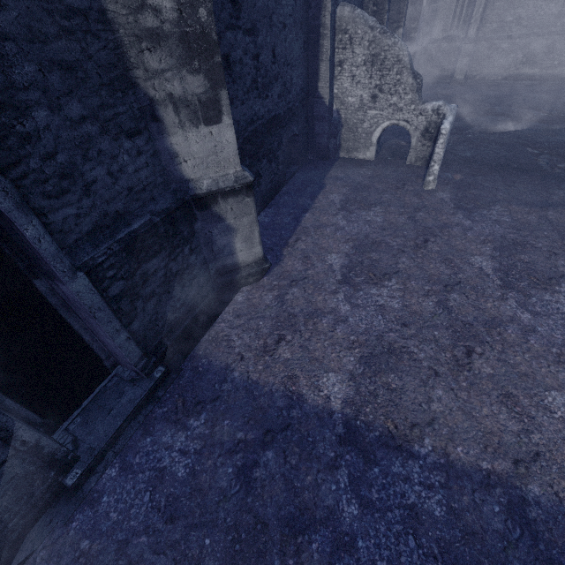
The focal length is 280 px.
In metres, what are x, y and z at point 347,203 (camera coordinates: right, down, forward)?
(2.08, -2.53, 9.05)

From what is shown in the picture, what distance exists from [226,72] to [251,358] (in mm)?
6094

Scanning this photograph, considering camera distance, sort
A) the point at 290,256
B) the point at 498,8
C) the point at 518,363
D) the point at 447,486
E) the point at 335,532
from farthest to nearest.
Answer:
the point at 498,8 → the point at 290,256 → the point at 518,363 → the point at 447,486 → the point at 335,532

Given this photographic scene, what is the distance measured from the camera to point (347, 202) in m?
9.10

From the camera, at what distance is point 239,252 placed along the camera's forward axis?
616 centimetres

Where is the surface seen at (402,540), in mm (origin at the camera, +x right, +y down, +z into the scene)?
(1376, 2971, 3250)

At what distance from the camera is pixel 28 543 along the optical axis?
3.50 m

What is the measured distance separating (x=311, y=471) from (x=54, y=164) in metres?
4.98

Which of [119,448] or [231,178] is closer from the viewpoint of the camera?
[119,448]

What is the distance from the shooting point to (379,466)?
12.5ft

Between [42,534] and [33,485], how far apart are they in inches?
24.1

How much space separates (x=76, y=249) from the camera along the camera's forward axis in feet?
12.1

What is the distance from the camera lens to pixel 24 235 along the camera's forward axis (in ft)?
9.80

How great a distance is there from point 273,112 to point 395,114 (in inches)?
187

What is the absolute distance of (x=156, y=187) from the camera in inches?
181

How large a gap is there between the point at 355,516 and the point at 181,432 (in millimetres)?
2659

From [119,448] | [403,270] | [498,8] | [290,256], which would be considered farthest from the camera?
[498,8]

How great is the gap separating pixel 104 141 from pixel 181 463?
178 inches

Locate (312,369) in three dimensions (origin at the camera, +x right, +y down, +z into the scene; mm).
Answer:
(515, 1514, 4918)

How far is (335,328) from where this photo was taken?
551 cm

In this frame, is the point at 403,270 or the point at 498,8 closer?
the point at 403,270

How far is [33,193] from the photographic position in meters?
3.13

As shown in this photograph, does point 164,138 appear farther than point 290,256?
No
